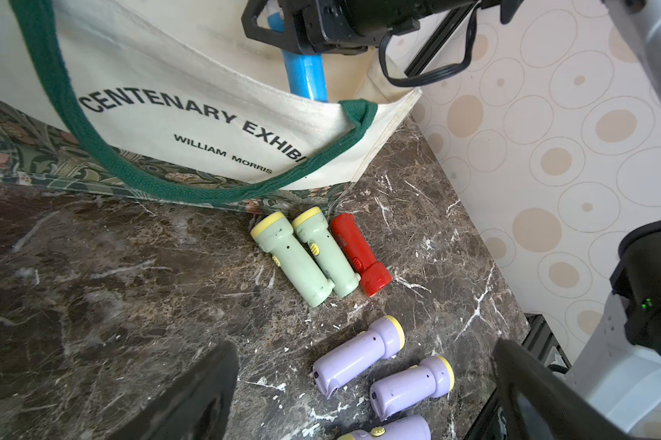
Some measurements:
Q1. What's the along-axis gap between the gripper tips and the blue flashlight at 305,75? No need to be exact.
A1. Roughly 19 cm.

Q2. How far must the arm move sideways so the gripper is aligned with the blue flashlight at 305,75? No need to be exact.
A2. 5 cm to the left.

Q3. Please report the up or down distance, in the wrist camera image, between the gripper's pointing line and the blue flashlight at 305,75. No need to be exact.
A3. 8 cm up.

